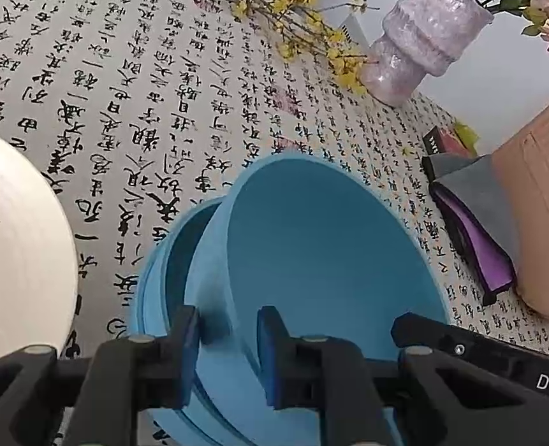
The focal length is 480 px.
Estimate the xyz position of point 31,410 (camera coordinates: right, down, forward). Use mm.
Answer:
(-41, 33, 70)

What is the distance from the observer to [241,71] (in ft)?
1.799

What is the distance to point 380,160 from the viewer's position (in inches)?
24.93

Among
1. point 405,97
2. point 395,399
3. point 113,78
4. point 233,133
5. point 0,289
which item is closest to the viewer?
point 395,399

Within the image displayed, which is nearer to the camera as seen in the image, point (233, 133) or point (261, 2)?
point (233, 133)

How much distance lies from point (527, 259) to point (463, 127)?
1.242 feet

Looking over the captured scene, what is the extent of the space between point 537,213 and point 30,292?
26.92 inches

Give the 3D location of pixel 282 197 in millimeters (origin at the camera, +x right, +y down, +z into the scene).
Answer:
(4, -12, 220)

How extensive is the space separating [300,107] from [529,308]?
0.475m

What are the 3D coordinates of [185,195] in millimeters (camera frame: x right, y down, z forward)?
(-71, -22, 377)

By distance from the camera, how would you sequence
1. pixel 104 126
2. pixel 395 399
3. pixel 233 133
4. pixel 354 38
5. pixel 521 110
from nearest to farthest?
pixel 395 399 < pixel 104 126 < pixel 233 133 < pixel 521 110 < pixel 354 38

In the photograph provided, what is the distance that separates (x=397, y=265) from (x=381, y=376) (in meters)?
0.157

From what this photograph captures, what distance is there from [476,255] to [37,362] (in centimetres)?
60.1

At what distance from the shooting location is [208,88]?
1.596ft

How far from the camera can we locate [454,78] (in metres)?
1.112

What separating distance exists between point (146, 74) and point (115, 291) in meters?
0.242

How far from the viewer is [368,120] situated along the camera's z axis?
682 millimetres

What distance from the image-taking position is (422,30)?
67.0 centimetres

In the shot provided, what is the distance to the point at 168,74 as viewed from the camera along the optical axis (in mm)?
461

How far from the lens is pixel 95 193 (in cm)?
32.5

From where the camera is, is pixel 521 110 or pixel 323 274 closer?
pixel 323 274

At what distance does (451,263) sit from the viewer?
0.582m

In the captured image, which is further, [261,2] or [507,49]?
[507,49]
